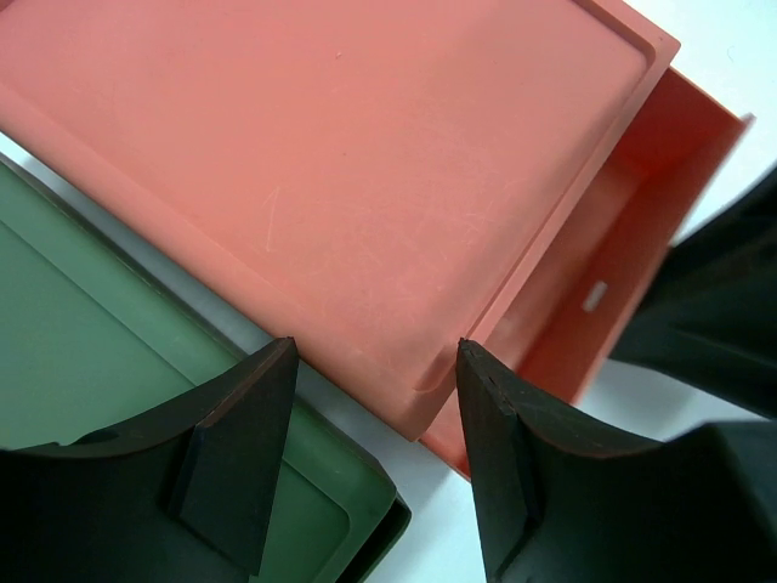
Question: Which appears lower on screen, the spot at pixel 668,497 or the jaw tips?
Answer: the spot at pixel 668,497

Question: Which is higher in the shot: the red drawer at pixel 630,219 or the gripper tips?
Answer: the red drawer at pixel 630,219

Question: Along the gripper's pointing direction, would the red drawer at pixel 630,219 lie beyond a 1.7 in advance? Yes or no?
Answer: yes

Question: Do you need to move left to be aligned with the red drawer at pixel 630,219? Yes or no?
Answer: no

